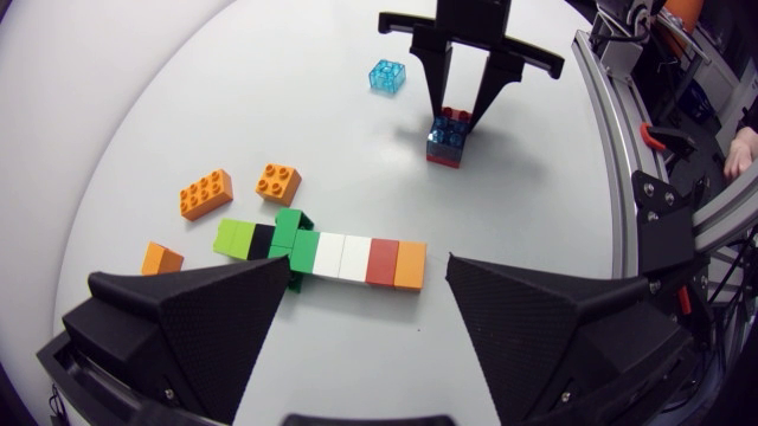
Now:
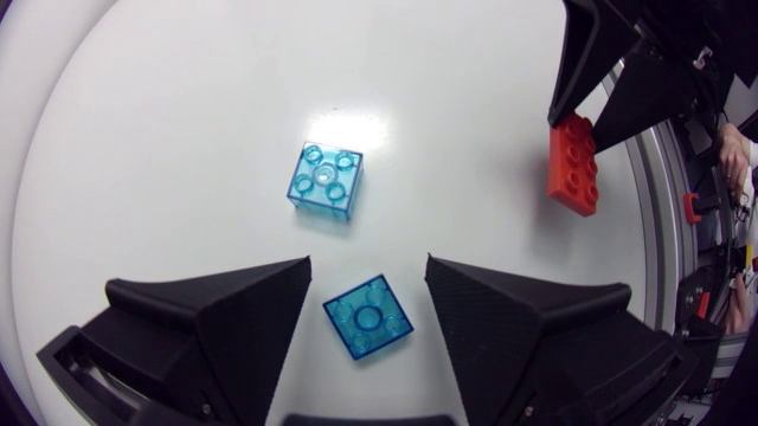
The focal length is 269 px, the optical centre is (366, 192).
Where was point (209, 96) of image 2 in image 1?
[333, 47]
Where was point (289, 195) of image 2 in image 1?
[370, 74]
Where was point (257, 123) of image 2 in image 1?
[359, 59]
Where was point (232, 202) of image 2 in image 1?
[340, 83]
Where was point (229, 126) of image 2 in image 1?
[344, 58]
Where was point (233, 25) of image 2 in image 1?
[349, 20]
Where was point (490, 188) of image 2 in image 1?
[469, 92]
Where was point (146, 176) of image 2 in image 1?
[289, 74]
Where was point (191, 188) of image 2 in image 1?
[318, 78]
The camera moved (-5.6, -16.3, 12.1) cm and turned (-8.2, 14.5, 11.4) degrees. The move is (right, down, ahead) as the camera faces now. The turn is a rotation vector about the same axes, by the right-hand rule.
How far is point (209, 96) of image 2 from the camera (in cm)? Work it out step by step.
In image 1: (333, 47)
Lens distortion: too large to triangulate
Depth by eye: about 16.7 cm
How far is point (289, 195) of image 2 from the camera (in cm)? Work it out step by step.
In image 1: (370, 74)
Lens distortion: too large to triangulate
Depth by eye: about 12.6 cm
